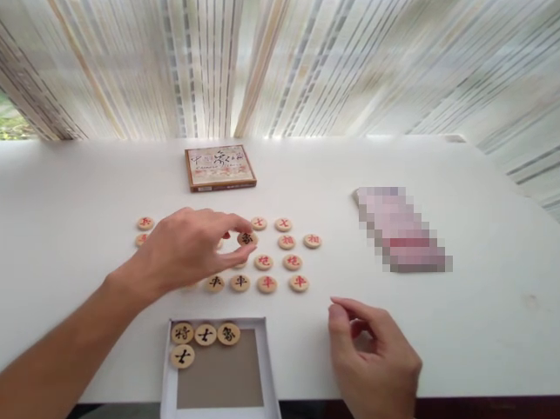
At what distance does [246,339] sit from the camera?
356mm

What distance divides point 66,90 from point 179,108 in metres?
0.201

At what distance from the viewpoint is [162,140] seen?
0.520 meters

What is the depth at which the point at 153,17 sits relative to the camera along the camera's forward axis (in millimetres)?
267

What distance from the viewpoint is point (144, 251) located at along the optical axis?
0.847 feet

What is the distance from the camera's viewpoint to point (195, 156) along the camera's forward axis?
0.469m

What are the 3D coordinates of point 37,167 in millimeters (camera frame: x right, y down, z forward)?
(-474, -102, 427)

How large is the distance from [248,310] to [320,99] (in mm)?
451

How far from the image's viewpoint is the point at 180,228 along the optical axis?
26.1 cm

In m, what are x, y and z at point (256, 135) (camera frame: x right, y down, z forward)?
(-0.050, -0.208, 0.559)

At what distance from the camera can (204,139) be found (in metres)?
0.545

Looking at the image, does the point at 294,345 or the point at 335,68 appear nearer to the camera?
the point at 294,345

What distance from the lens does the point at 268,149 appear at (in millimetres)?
595

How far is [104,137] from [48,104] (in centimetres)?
13.7

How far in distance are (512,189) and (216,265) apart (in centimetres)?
58.7

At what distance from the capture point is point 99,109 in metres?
0.404

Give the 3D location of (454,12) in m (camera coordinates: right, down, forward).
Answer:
(0.218, -0.332, 0.356)

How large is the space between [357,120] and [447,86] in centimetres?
15.0

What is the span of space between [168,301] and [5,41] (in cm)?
49.4
